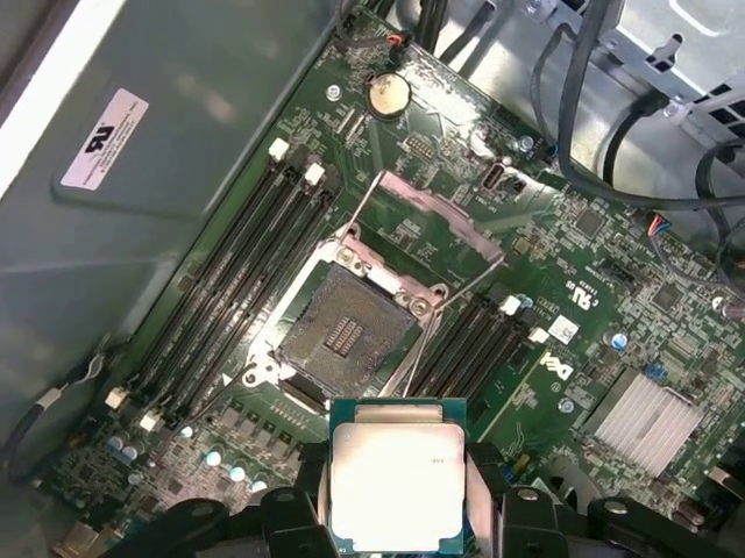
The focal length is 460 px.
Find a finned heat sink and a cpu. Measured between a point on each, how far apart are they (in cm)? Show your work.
Finned heat sink: at (646, 420), depth: about 24.1 cm
Cpu: at (398, 477), depth: about 14.3 cm
Offset in the image plane: about 13.8 cm
Depth offset = 24.1 - 14.3 = 9.8 cm
Total distance = sqrt(offset in the image plane^2 + depth offset^2) = sqrt(13.8^2 + 9.8^2) = 16.9 cm
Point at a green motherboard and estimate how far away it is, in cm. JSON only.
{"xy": [560, 269], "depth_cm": 24.6}
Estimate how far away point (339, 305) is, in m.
0.241
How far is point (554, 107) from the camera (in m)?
0.251
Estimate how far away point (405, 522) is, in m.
0.145
